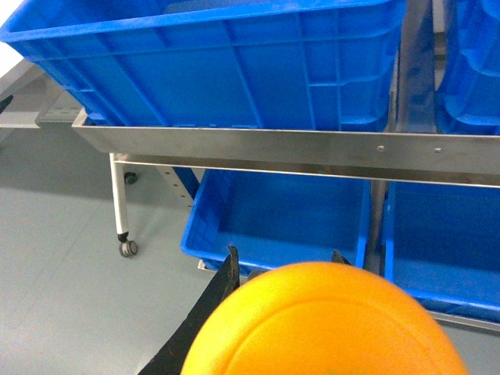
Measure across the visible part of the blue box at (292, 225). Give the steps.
Actual span ~ 41.9 cm
Opposite edges: (188, 220), (368, 230)
Apparent span = sqrt((368 - 188)**2 + (230 - 220)**2) = 180 px
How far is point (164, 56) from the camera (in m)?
0.306
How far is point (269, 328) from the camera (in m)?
0.068
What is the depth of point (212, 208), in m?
0.862
